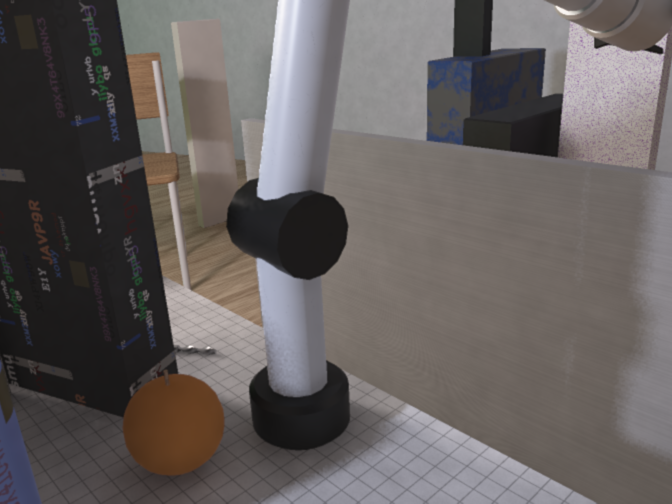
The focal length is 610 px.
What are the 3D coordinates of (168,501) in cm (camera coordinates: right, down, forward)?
(-10.2, 15.2, 36.3)

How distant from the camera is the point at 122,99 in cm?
38.8

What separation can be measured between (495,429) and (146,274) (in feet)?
1.76

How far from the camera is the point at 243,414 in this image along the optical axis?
44.1 centimetres

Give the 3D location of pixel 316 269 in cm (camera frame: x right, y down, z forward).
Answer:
(-1.2, 1.0, 36.4)

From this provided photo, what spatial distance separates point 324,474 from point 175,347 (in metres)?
0.20

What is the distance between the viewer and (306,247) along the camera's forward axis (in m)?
0.35

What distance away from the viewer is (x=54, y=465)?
1.297 feet

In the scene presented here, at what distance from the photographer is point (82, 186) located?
1.219 feet

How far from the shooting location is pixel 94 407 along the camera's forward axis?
0.45 m

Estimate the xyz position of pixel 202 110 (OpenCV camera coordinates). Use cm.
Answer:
(-62.1, -65.8, 278.3)

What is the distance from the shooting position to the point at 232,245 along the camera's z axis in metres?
2.71

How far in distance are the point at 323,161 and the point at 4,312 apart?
0.28 meters

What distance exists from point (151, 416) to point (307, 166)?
0.577 ft

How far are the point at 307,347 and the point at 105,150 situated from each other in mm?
181

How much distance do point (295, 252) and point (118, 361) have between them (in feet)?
0.55

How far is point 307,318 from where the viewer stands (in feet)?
1.25

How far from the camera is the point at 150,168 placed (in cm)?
219.6
